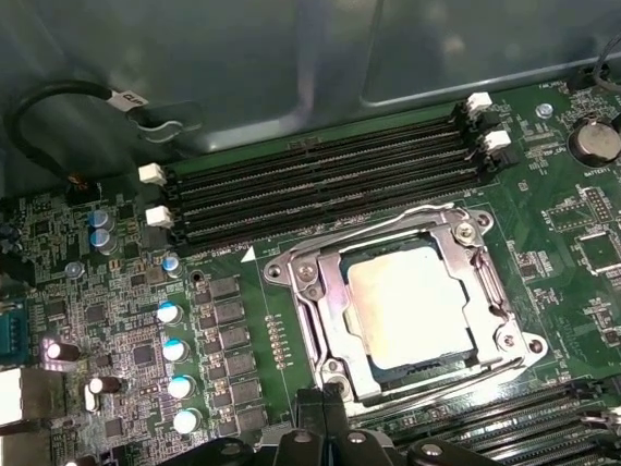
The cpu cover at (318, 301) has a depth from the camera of 17.2 cm.
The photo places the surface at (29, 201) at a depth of 18.8 cm.
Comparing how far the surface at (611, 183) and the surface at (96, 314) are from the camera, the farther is the surface at (611, 183).
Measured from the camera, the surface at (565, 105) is 21.7 cm away.
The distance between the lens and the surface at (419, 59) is 18.2 cm.
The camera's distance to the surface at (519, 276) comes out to 18.5 cm.
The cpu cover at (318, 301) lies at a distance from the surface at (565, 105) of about 15.9 cm.
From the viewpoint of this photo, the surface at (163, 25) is 13.6 cm away.
